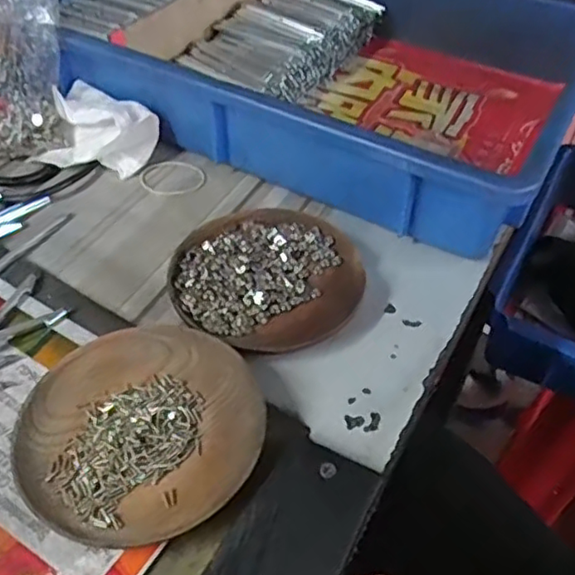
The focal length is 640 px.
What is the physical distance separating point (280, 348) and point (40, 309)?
14.5 centimetres

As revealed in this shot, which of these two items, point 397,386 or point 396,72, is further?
point 396,72

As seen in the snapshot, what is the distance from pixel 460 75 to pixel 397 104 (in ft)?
0.301

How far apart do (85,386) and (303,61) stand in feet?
1.091

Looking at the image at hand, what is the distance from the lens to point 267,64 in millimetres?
519

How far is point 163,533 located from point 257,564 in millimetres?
42

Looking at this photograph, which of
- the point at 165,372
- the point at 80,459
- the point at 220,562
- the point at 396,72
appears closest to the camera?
the point at 220,562

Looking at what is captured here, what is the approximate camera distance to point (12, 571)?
0.930 feet

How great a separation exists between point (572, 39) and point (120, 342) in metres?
0.442

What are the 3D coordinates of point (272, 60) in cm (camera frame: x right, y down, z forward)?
(-1.2, -18.8, 52.3)

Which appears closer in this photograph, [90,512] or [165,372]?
[90,512]

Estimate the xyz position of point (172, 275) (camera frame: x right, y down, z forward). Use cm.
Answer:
(-6.9, -0.7, 38.7)

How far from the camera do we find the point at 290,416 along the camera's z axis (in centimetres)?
34.1

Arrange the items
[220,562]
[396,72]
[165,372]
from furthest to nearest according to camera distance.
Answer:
1. [396,72]
2. [165,372]
3. [220,562]

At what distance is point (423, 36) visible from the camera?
24.65 inches

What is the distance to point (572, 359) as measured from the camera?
0.500 metres

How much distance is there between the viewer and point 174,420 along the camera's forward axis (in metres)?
0.324

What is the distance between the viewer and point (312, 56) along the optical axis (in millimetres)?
541

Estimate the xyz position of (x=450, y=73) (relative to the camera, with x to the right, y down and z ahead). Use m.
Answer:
(0.155, -0.203, 0.596)

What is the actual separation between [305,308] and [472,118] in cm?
26.4

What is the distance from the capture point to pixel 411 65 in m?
0.604

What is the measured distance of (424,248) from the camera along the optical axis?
0.430 meters

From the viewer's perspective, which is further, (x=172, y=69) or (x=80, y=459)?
(x=172, y=69)
